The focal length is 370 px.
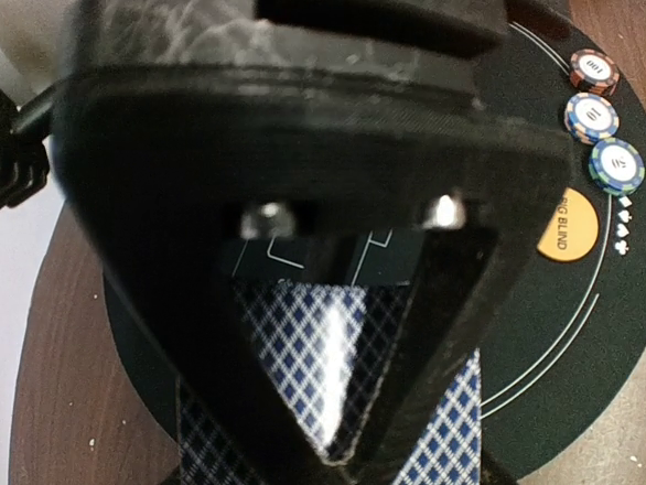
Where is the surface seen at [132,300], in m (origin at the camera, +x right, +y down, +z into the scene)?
(-0.019, 0.006, 0.034)

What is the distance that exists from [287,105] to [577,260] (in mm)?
221

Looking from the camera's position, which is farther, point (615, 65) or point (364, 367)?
point (615, 65)

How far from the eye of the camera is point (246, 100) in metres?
0.030

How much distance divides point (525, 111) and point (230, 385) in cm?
26.6

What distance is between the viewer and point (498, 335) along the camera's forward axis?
7.51 inches

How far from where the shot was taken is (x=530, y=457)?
0.527ft

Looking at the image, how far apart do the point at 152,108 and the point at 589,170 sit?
25.8 centimetres

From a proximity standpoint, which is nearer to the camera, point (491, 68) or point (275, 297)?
point (275, 297)

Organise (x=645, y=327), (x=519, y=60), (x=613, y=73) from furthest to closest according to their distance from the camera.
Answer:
(x=519, y=60)
(x=613, y=73)
(x=645, y=327)

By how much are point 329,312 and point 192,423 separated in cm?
3.3

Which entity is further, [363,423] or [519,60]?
[519,60]

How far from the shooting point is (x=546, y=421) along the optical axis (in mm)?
165

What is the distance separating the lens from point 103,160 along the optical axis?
1.08 inches

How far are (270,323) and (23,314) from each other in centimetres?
45.4

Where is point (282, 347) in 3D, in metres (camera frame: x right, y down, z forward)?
(-0.008, 0.019, 0.067)

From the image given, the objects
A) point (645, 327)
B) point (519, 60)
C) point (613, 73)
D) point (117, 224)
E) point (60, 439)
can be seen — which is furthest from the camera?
point (60, 439)

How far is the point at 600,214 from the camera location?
0.189 m

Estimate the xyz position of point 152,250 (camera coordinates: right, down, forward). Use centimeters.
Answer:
(-1.6, 0.1, 3.2)

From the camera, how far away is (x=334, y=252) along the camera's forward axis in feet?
0.367

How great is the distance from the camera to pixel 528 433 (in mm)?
166

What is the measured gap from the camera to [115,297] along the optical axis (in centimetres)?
29.6
